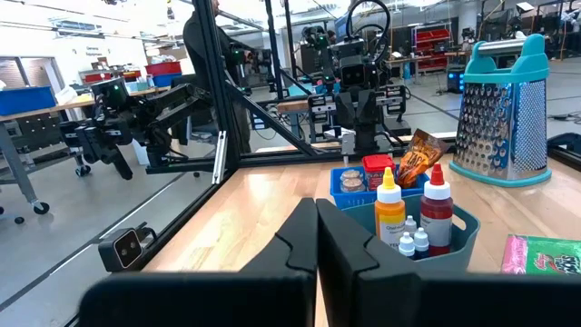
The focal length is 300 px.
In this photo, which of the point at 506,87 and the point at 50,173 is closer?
the point at 506,87

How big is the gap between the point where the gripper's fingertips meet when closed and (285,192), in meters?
0.517

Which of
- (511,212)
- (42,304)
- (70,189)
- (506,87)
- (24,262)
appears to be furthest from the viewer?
(70,189)

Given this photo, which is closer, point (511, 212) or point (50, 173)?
point (511, 212)

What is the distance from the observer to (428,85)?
17.088 feet

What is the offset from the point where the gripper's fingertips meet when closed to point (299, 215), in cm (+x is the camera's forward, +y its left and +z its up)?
(-2.0, 0.8, 0.3)

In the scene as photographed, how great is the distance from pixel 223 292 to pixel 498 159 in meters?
0.618

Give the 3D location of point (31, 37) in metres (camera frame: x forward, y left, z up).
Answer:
(4.205, 3.693, 1.785)

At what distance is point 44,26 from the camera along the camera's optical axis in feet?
14.023

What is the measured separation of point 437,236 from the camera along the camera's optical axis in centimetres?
34.3

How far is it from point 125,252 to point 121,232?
30mm

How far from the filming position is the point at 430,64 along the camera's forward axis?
515.7 cm

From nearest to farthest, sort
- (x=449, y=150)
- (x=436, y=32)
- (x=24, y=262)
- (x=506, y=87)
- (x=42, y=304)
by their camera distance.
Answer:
(x=506, y=87), (x=449, y=150), (x=42, y=304), (x=24, y=262), (x=436, y=32)

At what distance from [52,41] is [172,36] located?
169.4cm

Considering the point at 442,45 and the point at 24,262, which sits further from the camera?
the point at 442,45

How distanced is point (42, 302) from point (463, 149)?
2.314m

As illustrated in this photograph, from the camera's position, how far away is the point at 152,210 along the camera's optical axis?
2.786 meters

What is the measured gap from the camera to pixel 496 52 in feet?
1.708

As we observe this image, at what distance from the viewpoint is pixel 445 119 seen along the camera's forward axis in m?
3.784

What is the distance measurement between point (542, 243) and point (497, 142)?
40.8 centimetres

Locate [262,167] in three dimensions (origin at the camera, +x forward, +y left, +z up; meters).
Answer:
(0.805, 0.071, -0.014)

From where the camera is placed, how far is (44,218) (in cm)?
299.7

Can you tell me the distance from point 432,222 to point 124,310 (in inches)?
14.30

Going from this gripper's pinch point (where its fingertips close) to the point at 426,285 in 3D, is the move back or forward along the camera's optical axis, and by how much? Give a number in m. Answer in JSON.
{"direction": "back", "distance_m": 0.074}

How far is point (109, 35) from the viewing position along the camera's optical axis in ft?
15.423

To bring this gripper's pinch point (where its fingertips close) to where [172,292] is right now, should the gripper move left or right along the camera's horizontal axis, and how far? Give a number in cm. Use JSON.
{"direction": "left", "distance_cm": 2.4}

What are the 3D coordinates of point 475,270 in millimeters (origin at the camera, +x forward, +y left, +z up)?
(339, -215, -125)
